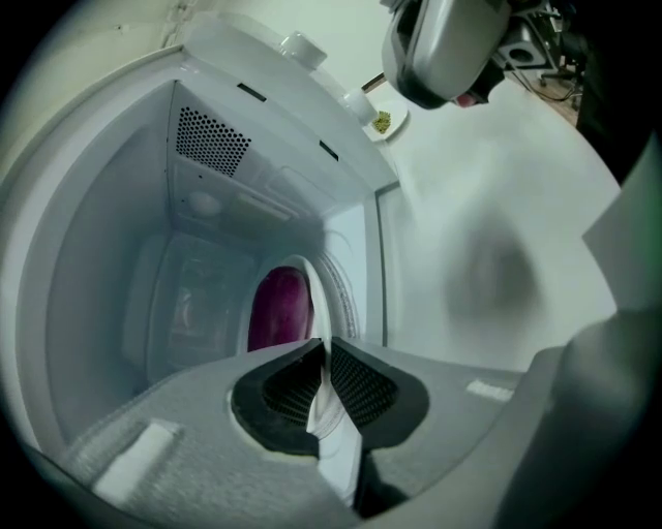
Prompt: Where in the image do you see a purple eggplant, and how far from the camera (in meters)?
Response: (279, 309), 0.139m

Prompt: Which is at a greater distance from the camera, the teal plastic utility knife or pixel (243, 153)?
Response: Teal plastic utility knife not visible

